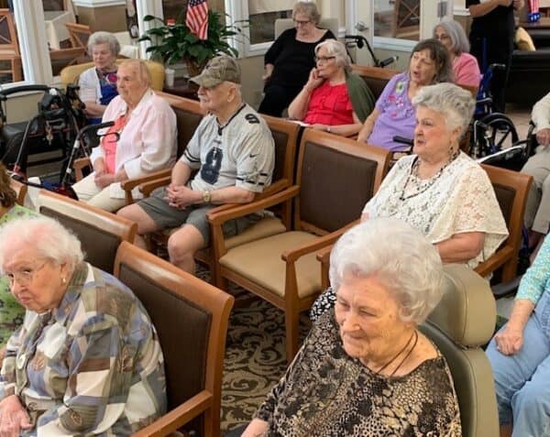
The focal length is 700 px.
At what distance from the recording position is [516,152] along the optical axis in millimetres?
3369

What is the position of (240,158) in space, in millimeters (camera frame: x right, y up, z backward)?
(-152, 268, -3102)

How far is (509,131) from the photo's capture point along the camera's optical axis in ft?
13.0

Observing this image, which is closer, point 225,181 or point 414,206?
point 414,206

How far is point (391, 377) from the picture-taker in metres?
1.44

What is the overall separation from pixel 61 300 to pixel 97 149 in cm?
214

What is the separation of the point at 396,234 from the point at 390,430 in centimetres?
40

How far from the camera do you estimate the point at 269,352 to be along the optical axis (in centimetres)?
301

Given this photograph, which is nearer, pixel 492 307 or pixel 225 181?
pixel 492 307

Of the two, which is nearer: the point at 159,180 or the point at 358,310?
the point at 358,310

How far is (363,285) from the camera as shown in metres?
1.46

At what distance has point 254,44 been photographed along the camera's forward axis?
6191 millimetres

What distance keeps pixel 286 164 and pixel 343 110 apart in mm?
1005

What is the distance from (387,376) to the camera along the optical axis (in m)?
1.45

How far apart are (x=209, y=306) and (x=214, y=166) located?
1.54 metres

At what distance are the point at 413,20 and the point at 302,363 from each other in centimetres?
521

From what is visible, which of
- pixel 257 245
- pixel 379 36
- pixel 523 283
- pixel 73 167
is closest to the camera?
pixel 523 283

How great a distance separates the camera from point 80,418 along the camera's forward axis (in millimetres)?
1675

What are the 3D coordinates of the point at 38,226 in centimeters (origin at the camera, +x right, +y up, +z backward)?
(-60, -2, -178)

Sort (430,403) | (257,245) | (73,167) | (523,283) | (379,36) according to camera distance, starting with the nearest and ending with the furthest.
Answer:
(430,403) → (523,283) → (257,245) → (73,167) → (379,36)

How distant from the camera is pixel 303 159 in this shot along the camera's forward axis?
308 centimetres

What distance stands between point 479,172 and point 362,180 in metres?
0.56

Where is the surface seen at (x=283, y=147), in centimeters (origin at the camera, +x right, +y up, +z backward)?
(4, 32, -320)
